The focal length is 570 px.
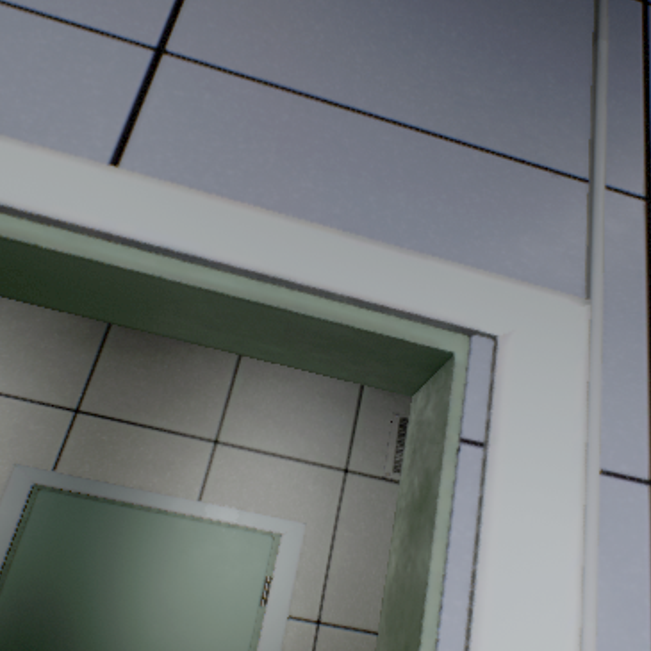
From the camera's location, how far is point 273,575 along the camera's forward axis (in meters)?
3.51

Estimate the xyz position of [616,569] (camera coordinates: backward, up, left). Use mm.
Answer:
(-688, -316, -376)

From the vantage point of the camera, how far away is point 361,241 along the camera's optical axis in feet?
2.68

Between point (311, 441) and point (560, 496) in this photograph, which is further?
point (311, 441)

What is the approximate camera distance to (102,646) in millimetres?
3207

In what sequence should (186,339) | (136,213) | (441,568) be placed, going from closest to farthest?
(441,568) → (136,213) → (186,339)

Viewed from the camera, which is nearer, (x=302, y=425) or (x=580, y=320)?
(x=580, y=320)

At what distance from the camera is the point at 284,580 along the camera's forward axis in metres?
3.51

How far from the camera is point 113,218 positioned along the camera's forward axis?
77 centimetres

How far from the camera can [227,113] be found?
0.89 m

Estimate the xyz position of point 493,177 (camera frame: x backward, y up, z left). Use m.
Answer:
(-0.93, 0.23, -0.27)

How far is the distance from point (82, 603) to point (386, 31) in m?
3.49

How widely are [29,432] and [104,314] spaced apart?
325 cm

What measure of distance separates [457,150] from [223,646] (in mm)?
3357

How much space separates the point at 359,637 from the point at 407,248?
11.0 feet

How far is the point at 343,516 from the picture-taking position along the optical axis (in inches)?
148

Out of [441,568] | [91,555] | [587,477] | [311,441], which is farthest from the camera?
[311,441]

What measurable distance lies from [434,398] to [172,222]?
1.44 feet

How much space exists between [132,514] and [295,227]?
327cm

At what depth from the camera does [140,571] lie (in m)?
3.41

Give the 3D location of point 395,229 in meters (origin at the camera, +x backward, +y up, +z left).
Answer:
(-0.85, 0.14, -0.10)

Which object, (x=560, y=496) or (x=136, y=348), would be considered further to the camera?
(x=136, y=348)

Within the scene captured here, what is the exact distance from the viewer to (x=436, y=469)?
2.42ft
